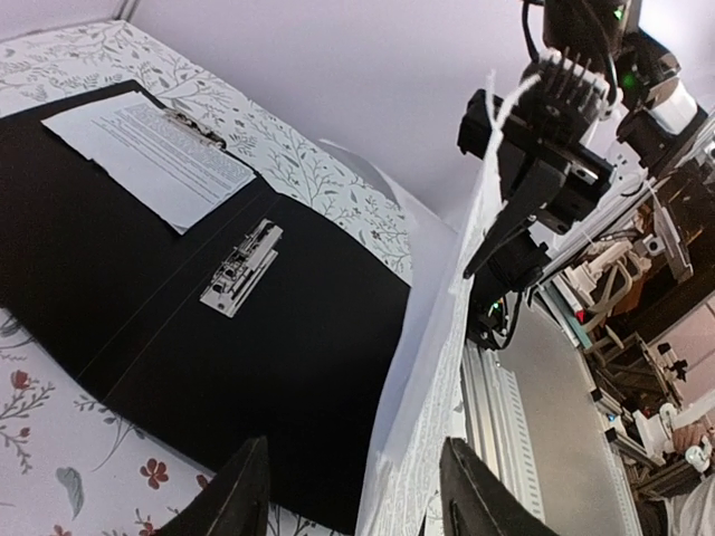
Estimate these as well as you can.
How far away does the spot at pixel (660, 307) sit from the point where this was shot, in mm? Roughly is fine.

3012mm

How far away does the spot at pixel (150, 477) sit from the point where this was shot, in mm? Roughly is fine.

168mm

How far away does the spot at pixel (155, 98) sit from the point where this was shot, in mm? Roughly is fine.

401mm

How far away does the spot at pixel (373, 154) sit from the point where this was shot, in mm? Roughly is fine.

659mm

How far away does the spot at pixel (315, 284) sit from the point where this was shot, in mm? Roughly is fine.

361mm

